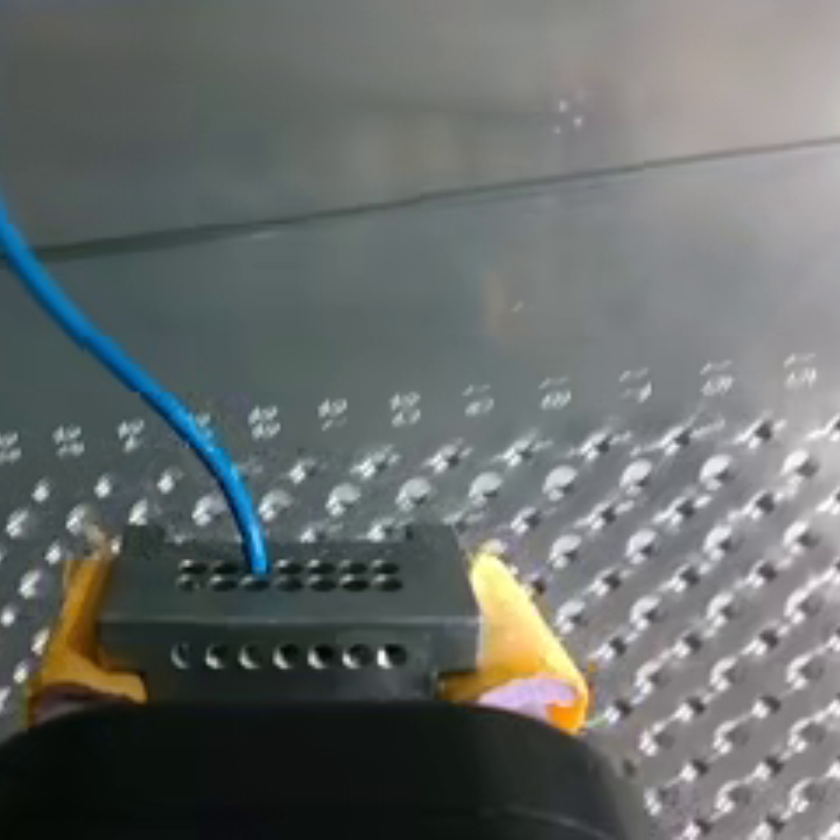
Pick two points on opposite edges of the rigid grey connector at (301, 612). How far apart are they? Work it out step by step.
Real size ≈ 4.0 cm
Opposite edges: (99, 612), (477, 612)
Size in pixels = 477 - 99 = 378 px
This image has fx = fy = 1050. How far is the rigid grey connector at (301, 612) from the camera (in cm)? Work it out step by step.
Depth = focal length * real size / size in pixels = 1050 * 4.0 / 378 = 11.1 cm
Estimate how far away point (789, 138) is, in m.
0.253
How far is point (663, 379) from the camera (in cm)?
27.5
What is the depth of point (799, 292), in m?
0.263
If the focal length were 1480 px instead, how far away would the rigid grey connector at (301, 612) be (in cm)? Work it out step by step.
Depth = focal length * real size / size in pixels = 1480 * 4.0 / 378 = 15.7 cm
